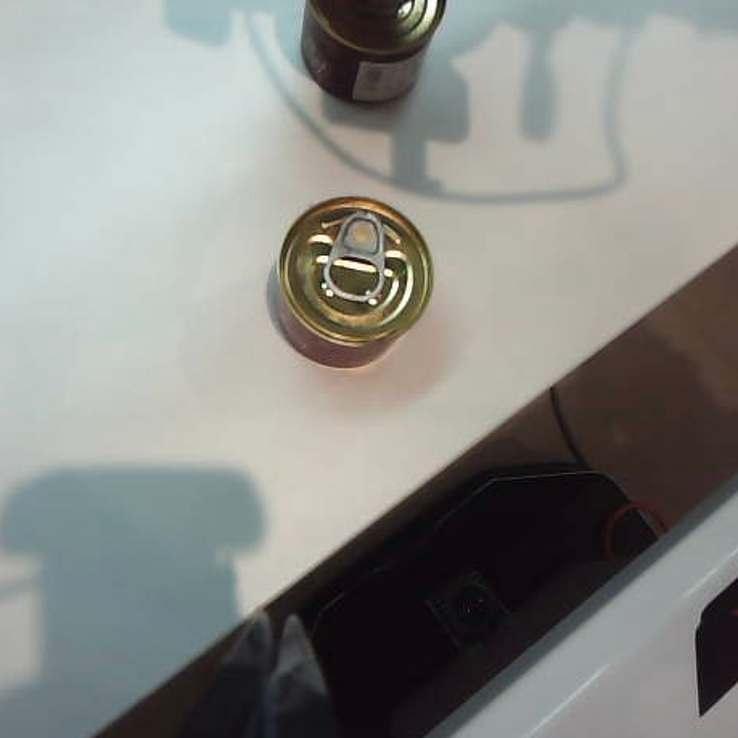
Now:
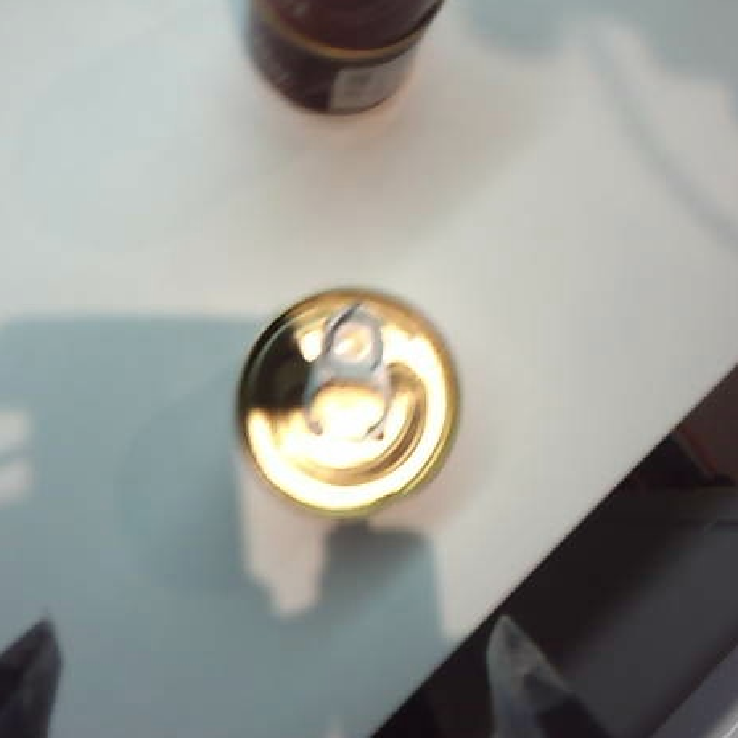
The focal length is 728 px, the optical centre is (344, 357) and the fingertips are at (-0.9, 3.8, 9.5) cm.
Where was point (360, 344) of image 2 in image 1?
[367, 236]
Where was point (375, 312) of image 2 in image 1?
[378, 216]
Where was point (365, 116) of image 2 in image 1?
[382, 110]
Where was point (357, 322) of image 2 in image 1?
[364, 222]
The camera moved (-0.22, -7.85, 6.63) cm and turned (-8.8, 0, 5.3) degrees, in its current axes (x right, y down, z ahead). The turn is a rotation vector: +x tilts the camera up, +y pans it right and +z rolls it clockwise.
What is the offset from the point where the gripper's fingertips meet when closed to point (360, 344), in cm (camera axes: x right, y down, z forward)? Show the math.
In image 1: (367, 236)
Lens distortion: small
Corrected for the turn = (367, 236) rotated by (8.8, 0, -5.3) degrees = (351, 116)
Parallax in y = 116 - 344 = -228 px
Pixels from centre = 116 - 357 = -241 px
Depth = (focal length * move down - pixels from centre * move ahead) / parallax = (728 * (-7.85) - (-241) * 6.63) / (-228) = (-5714.8 - (-1597.83)) / (-228) = -4116.97 / (-228) = 18.1 cm
Right of the camera = (x - centre x) * depth / focal length = (360 - 344) * 18.1 / 728 = 0.4 cm
Down from the camera = (y - centre y) * depth / focal length = (344 - 357) * 18.1 / 728 = -0.3 cm
Offset = (right, down, depth) - fingertips = (0.4, -0.3, 18.1) - (-0.9, 3.8, 9.5) = (1.3, -4.1, 8.6) cm
Between the fingers? no
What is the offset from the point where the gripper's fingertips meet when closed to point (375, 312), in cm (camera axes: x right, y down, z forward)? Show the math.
In image 1: (378, 216)
Lens distortion: small
Corrected for the turn = (378, 216) rotated by (8.8, 0, -5.3) degrees = (360, 93)
Parallax in y = 93 - 312 = -219 px
Pixels from centre = 93 - 357 = -264 px
Depth = (focal length * move down - pixels from centre * move ahead) / parallax = (728 * (-7.85) - (-264) * 6.63) / (-219) = (-5714.8 - (-1750.32)) / (-219) = -3964.48 / (-219) = 18.1 cm
Right of the camera = (x - centre x) * depth / focal length = (375 - 344) * 18.1 / 728 = 0.8 cm
Down from the camera = (y - centre y) * depth / focal length = (312 - 357) * 18.1 / 728 = -1.1 cm
Offset = (right, down, depth) - fingertips = (0.8, -1.1, 18.1) - (-0.9, 3.8, 9.5) = (1.7, -4.9, 8.6) cm
Between the fingers? no
